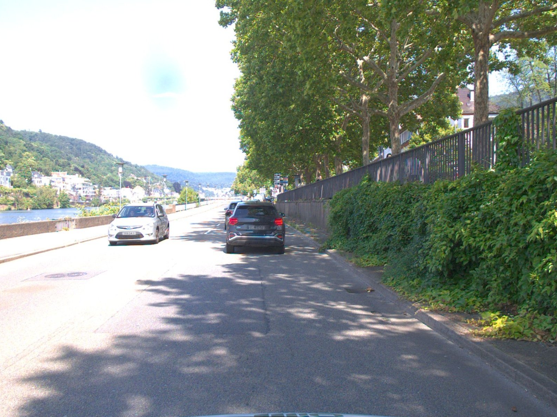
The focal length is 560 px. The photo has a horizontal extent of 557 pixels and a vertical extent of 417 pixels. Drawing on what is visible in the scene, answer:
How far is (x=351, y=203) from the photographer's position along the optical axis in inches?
669

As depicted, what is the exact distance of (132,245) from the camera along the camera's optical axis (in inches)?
810

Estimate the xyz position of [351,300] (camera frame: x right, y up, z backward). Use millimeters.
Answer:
(1200, -1437, -9271)

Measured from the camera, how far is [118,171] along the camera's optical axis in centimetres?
4100

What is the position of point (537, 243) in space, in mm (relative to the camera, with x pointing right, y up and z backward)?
(2998, -383, -6567)

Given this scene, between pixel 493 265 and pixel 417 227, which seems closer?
pixel 493 265

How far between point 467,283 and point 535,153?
2.15m

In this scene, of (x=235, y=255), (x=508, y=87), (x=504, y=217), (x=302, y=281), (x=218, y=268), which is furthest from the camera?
(x=508, y=87)

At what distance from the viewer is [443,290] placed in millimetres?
8186

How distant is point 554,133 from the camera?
23.2ft

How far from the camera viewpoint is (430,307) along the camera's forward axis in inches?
305

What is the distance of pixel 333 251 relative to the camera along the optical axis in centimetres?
1662

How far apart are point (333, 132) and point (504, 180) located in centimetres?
3240

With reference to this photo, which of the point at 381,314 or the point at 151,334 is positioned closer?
the point at 151,334

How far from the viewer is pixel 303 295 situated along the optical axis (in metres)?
9.74

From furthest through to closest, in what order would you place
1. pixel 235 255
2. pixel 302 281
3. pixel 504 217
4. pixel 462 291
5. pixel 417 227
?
pixel 235 255 → pixel 302 281 → pixel 417 227 → pixel 462 291 → pixel 504 217

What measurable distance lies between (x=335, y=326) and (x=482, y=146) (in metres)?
4.04

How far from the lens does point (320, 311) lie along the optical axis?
8229mm

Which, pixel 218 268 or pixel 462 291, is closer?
pixel 462 291

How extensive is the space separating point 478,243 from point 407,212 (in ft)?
13.1

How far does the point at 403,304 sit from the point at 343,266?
532cm

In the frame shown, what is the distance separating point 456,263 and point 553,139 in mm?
2248

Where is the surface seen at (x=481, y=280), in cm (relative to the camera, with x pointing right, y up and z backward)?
(274, -93, -764)
